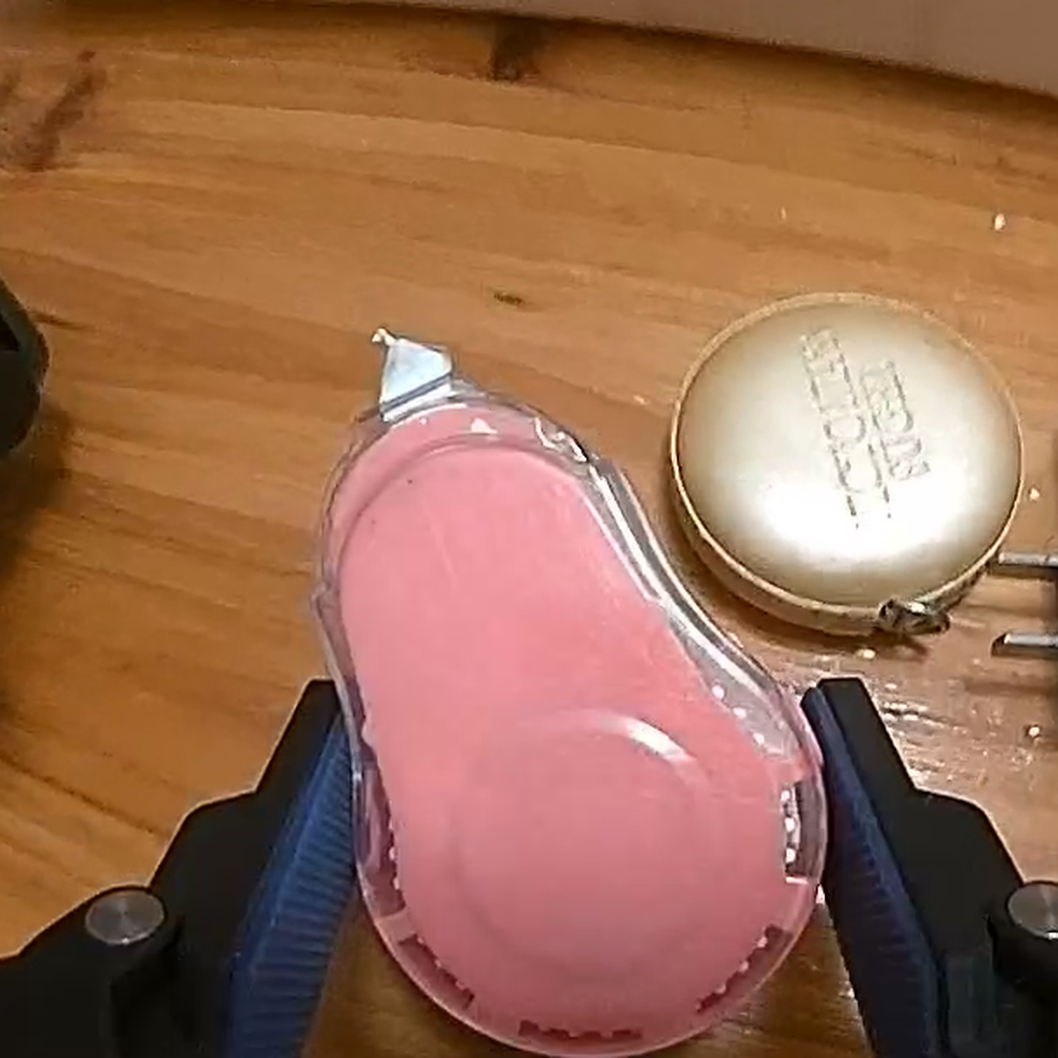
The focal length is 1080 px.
- Going straight to the pink tape dispenser from the gold round compact, does the wrist move toward the image's left or right side?
[A] left [B] right
- A
- Which way must the camera pan, right or left, for the gold round compact to arrive at the middle of the frame?
[A] left [B] right
- B
- Scanning the photo bottom row first and moving up, which gets encountered earlier, the gold round compact or the pink tape dispenser?
[A] the pink tape dispenser [B] the gold round compact
- A
- Would the pink tape dispenser need a longer hook than the gold round compact to pull it in to the camera?
[A] no [B] yes
- A
- If the robot must leave behind whichever item appears nearer the top of the photo, which of the pink tape dispenser or the gold round compact does it take?
[A] the gold round compact [B] the pink tape dispenser
- B
